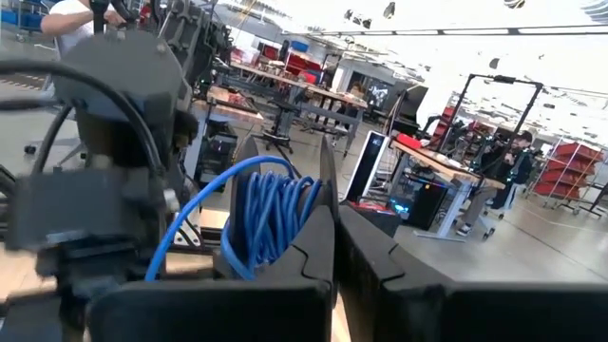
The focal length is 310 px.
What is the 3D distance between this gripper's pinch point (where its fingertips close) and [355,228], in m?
0.026

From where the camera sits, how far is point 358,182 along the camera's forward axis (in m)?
2.521

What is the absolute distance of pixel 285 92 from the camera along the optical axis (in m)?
4.331

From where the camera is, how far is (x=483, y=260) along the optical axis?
291.6 centimetres

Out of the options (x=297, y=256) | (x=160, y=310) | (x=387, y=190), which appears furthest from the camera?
(x=387, y=190)

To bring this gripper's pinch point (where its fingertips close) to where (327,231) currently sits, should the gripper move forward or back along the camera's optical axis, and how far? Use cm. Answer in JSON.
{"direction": "back", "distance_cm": 2.8}

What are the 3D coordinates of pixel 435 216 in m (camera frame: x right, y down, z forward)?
(1.421, 0.515, 3.263)

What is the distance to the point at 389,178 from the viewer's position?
360.5 cm

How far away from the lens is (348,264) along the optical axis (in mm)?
82

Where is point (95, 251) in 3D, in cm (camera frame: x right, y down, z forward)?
(-12.6, 5.1, 18.4)

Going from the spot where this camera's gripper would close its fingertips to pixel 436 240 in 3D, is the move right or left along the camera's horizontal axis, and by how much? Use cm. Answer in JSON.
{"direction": "right", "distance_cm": 133.0}

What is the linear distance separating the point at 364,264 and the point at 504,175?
3725mm

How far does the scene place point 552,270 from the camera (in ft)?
10.055

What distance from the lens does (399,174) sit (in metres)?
3.488

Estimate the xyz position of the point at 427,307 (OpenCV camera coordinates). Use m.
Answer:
(0.017, 0.019, 0.042)

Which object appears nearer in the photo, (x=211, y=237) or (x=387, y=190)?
(x=211, y=237)

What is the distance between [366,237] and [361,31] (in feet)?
18.483

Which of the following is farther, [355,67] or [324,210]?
[355,67]

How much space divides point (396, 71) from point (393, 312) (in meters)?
5.493

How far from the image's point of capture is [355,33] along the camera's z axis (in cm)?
516.7

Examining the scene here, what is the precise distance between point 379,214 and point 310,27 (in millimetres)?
4100

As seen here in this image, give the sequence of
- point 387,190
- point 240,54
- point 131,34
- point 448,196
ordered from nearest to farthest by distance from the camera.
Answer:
point 131,34
point 448,196
point 387,190
point 240,54

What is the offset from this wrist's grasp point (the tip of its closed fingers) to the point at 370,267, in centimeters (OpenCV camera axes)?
(0.4, 0.3, -4.4)

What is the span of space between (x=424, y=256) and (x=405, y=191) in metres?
0.889

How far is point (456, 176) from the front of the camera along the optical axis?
2.820 meters

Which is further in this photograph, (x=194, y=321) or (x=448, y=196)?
(x=448, y=196)
